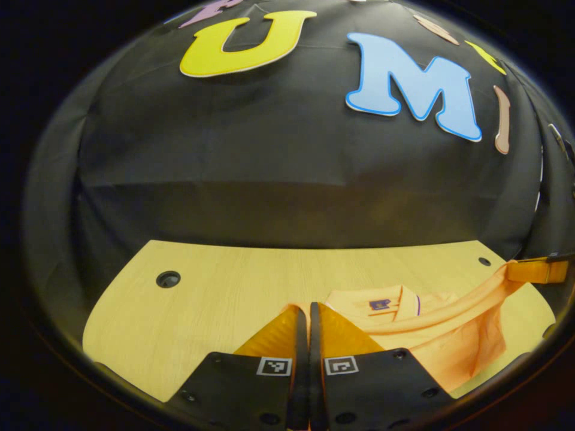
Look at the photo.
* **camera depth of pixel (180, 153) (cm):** 37.4
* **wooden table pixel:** (205, 305)
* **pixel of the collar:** (385, 302)
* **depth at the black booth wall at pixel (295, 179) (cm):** 39.3
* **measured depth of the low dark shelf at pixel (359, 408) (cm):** Low dark shelf not visible
